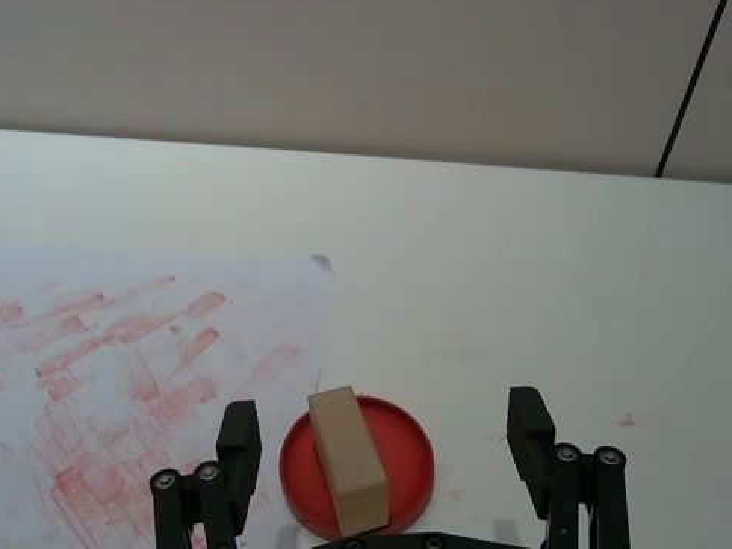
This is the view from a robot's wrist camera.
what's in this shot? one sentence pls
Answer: A black two-fingered gripper is over a white surface, with a tan rectangular block resting on a round red dish beside a sheet of paper covered in reddish smears.
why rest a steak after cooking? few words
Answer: So it keeps its juices
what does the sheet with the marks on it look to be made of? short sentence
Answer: It looks like paper.
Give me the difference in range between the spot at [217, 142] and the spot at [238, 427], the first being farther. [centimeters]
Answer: Approx. 29.5 cm.
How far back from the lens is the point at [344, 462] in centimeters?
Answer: Approx. 20.6 cm.
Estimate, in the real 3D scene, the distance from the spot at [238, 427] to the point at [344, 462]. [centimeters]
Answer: Approx. 5.7 cm.
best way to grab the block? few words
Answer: Grip across its narrow sides
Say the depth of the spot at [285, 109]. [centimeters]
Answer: Approx. 43.8 cm.
